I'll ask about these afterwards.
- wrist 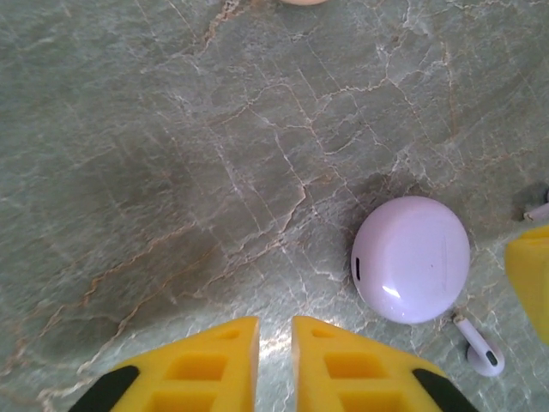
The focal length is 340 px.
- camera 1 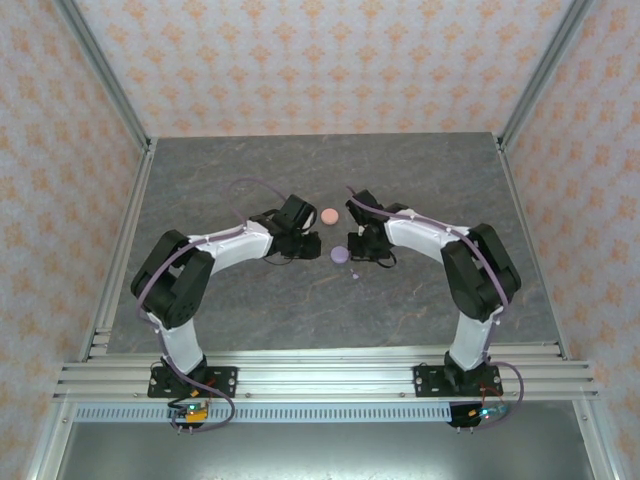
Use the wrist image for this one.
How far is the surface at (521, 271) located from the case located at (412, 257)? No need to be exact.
50 mm.
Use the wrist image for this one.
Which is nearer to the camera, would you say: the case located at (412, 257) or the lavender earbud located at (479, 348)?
The case.
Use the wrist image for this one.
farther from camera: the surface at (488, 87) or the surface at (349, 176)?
The surface at (488, 87).
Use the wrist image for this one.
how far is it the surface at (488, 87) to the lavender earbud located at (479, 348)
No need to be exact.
119 mm.
